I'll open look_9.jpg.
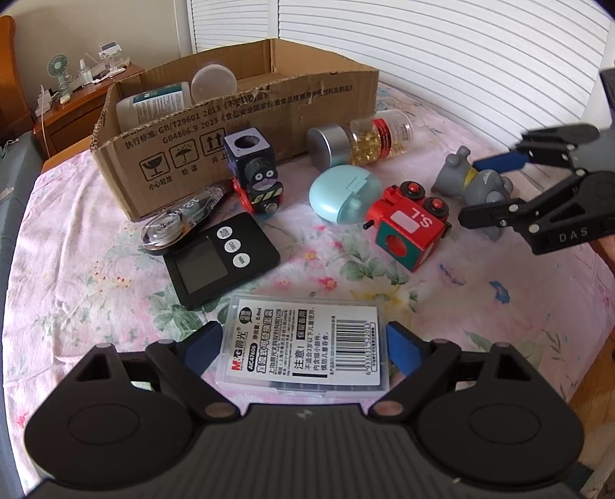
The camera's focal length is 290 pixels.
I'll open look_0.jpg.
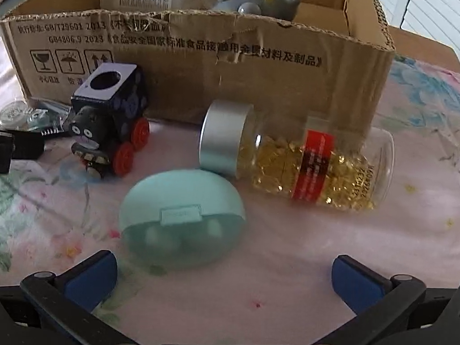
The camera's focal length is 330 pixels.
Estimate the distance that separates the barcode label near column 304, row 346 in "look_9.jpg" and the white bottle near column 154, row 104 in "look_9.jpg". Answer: 10.7 inches
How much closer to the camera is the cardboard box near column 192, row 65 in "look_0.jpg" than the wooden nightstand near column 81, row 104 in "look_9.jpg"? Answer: 19.2 inches
